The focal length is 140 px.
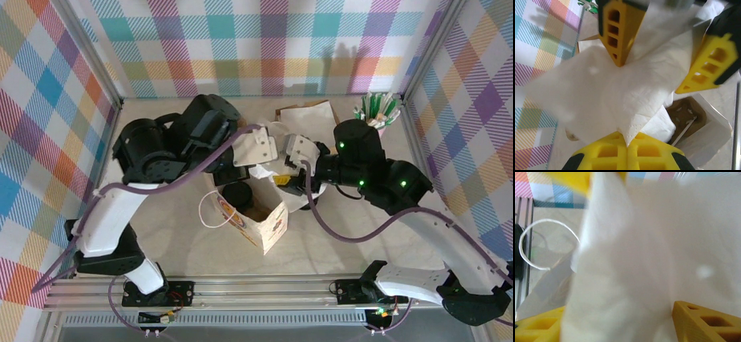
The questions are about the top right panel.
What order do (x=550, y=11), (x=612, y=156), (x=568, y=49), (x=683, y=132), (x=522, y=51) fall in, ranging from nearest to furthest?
(x=612, y=156)
(x=683, y=132)
(x=522, y=51)
(x=550, y=11)
(x=568, y=49)

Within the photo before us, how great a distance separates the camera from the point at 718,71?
0.321 feet

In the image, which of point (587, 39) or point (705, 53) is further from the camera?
point (587, 39)

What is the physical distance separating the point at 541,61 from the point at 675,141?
2.082 feet

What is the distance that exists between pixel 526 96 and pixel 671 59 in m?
0.670

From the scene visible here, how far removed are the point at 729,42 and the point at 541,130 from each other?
773 mm

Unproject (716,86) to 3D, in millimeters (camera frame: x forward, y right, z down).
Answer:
(107, 70, 1)

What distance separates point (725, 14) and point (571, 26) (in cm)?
80.0

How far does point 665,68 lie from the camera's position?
9.4cm

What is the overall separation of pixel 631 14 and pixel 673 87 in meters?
0.063

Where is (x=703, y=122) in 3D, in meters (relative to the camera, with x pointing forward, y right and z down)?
(0.386, 0.219, 0.103)

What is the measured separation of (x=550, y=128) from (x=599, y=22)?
2.398ft

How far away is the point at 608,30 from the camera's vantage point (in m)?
0.119

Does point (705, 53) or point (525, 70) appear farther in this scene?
point (525, 70)

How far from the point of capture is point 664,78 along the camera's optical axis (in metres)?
0.092

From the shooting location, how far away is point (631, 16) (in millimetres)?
106

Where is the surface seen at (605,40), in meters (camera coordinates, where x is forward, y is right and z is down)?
(0.126, -0.019, -0.041)

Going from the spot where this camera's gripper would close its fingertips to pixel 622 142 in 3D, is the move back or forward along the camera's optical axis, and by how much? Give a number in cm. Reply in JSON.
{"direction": "back", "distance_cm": 2.0}

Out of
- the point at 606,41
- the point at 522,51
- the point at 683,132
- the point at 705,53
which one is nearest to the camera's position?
the point at 705,53

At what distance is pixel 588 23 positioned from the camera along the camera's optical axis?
744 mm

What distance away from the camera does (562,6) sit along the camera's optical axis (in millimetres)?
695

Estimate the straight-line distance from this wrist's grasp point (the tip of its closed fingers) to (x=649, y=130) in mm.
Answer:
29

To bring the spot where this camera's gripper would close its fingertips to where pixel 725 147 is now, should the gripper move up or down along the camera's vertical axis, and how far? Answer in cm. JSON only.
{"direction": "down", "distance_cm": 14.0}

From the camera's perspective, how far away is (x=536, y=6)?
0.586 metres

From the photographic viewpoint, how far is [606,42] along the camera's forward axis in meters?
0.127

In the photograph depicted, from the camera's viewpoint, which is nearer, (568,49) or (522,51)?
(522,51)

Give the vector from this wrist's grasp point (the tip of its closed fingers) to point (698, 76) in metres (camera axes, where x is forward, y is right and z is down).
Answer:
(0.021, 0.058, -0.042)
